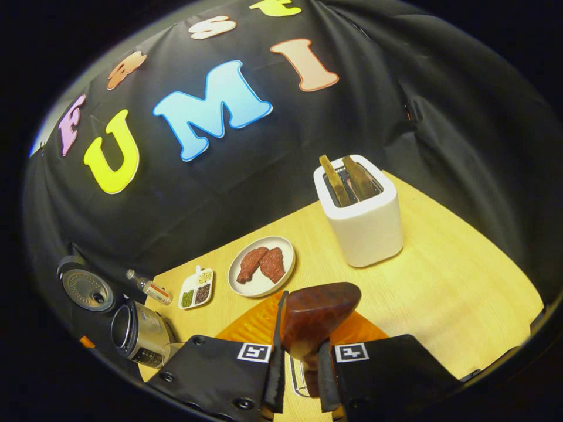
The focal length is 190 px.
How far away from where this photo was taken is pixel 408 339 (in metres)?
0.052

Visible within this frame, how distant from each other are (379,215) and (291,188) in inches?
18.33

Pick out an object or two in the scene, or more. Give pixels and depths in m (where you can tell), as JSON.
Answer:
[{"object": "cooker", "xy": [139, 331]}, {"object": "wooden spoon", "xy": [315, 316], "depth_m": 0.062}, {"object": "small bottle", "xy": [148, 287]}, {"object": "chopstick holder", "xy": [362, 214], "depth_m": 0.246}]

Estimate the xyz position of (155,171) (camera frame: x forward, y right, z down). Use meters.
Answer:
(0.583, -0.484, -0.171)

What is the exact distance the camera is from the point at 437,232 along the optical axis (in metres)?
0.281

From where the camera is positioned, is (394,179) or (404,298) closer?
(404,298)

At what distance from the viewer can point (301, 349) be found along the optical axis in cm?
7.0

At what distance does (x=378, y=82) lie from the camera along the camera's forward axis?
0.511m

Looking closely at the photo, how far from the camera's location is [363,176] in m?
0.254

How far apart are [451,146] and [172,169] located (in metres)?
1.051

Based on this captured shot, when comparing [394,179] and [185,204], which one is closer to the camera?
[394,179]

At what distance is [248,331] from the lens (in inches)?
3.20

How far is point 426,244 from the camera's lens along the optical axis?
279 millimetres

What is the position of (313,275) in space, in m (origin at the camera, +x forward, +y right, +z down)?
(0.375, 0.066, 0.155)

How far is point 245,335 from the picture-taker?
0.077m

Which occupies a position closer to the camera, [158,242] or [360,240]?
[360,240]

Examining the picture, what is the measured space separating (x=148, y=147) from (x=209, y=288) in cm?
60.5

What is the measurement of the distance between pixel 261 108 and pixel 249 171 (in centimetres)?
25.6
